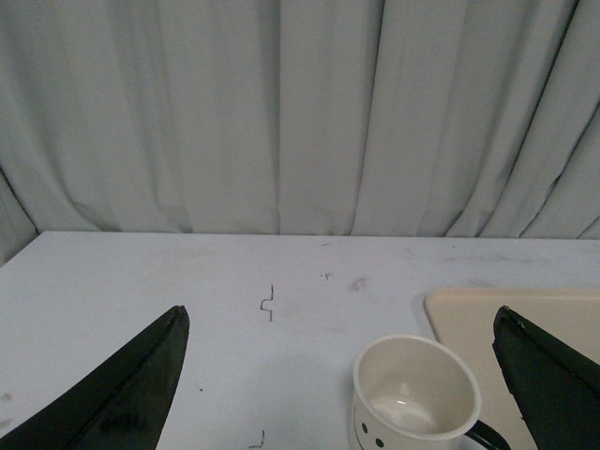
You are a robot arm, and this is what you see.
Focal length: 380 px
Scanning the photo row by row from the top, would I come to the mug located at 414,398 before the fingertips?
no
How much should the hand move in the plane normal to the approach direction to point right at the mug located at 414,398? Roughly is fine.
10 centimetres right, 26 centimetres down
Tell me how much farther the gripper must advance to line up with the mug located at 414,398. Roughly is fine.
around 16 centimetres
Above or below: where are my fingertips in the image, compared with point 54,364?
above
